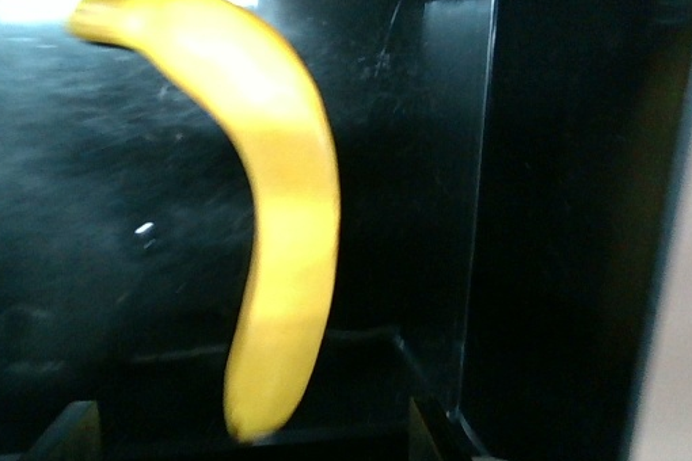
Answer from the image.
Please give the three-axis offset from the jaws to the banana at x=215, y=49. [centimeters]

left by 1.6, up by 11.7, forward by 2.9

